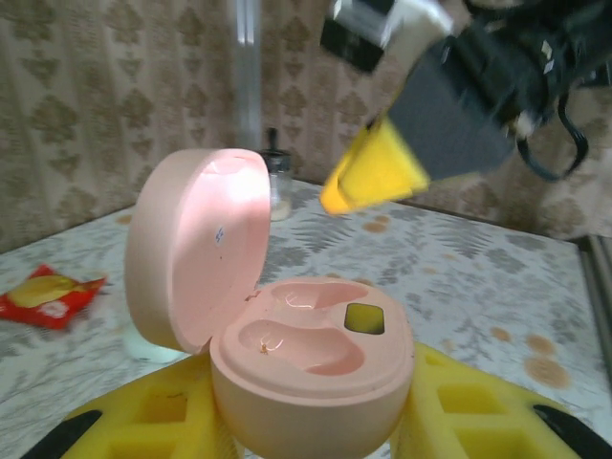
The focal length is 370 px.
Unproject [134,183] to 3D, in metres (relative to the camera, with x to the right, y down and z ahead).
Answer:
(-0.320, -0.086, 0.678)

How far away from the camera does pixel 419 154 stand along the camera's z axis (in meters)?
0.159

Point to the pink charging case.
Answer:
(311, 367)

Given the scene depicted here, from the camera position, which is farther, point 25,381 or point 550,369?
point 550,369

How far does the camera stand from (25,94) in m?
0.494

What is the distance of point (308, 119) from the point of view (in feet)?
2.718

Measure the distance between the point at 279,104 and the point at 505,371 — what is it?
0.700 m

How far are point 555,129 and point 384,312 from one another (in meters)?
0.680

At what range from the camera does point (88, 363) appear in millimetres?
339

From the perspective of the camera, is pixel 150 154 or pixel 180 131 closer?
pixel 150 154

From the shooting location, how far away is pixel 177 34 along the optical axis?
68.0cm

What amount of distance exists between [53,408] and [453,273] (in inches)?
18.31

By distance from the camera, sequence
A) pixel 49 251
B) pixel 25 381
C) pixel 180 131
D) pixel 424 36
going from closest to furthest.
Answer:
1. pixel 424 36
2. pixel 25 381
3. pixel 49 251
4. pixel 180 131

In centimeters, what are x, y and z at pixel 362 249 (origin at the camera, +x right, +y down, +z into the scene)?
(8.1, 2.9, 56.4)

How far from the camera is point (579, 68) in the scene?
205mm

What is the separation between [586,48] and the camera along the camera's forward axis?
7.99 inches

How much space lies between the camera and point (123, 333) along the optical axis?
0.369 m

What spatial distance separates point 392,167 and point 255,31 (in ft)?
2.525
